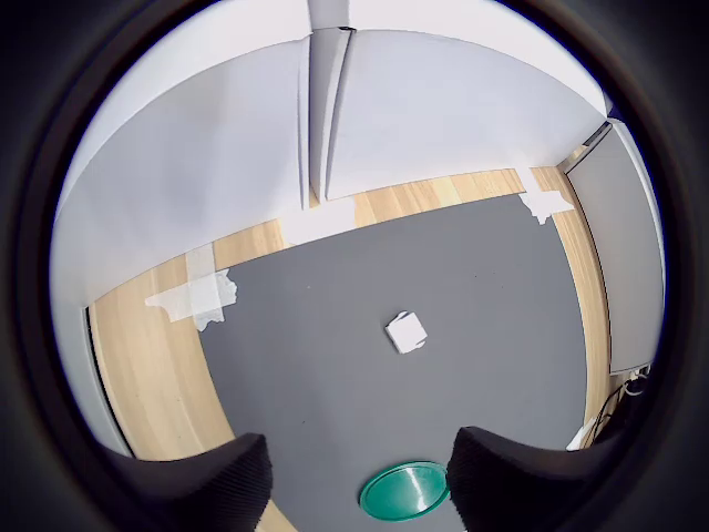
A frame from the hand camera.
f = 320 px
Prompt: Which is farther from the spot the photo was taken from, the surface at (171, 120) or the surface at (490, 221)?
Response: surface at (490, 221)

Prompt: The surface at (261, 71) from the surface at (136, 184), distance in m?
Response: 0.097

Prompt: Could you check which is nearer to the camera, the surface at (261, 71) or the surface at (297, 412)?
Response: surface at (261, 71)

Prompt: The surface at (453, 327) — depth in m?
Response: 0.250

Prompt: What is the depth value of the surface at (136, 184) in m?
Response: 0.121

Prompt: I want to know how far the surface at (427, 40) is from the camera. [m]
Response: 0.096

Prompt: Kindly provide the distance between the surface at (453, 327) and the surface at (171, 120). [m]
Response: 0.256

